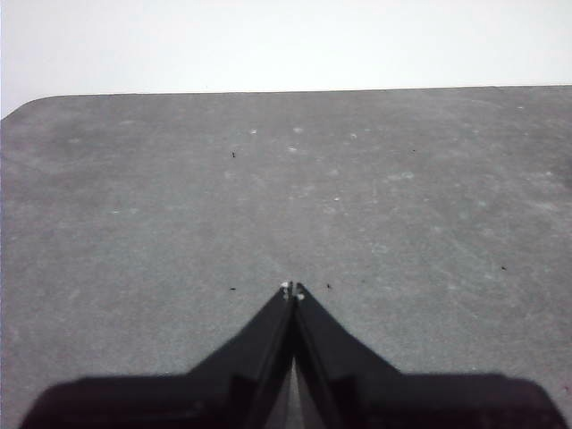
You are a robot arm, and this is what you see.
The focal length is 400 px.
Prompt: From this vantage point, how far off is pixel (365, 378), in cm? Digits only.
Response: 5.7

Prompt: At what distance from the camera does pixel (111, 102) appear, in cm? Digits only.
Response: 69.8

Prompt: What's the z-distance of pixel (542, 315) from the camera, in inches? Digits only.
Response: 11.6

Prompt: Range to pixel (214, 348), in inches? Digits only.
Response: 10.5

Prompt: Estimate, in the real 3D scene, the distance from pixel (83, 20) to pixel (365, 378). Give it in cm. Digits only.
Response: 77.4

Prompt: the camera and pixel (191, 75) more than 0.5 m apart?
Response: Yes.

